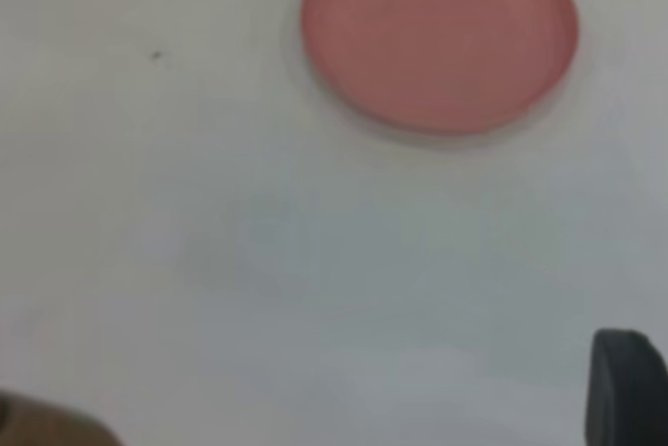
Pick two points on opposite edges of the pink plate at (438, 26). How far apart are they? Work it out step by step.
Real size ≈ 20.3 cm
Edges: (301, 17), (577, 35)
Apparent size = √((577 − 301)² + (35 − 17)²) = 277 px
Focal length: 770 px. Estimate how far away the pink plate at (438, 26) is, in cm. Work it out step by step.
Depth = focal length × real size / apparent size = 770 × 20.3 / 277 = 56.4 cm
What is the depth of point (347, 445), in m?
0.42
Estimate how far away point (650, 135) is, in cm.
53.8
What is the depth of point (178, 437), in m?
0.41
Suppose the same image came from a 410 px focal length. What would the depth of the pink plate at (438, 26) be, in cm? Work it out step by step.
Depth = focal length × real size / apparent size = 410 × 20.3 / 277 = 30.0 cm
